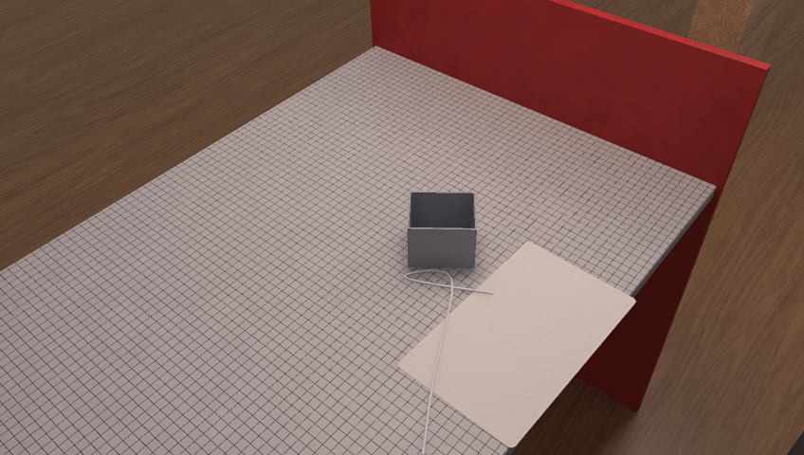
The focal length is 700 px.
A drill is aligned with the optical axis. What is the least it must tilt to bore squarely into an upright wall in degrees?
44
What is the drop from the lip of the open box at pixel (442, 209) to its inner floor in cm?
8.9
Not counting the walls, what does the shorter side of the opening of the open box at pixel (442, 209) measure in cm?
8.8
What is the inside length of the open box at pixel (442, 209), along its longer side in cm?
10.8
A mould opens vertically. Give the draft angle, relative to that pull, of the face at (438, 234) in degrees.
0
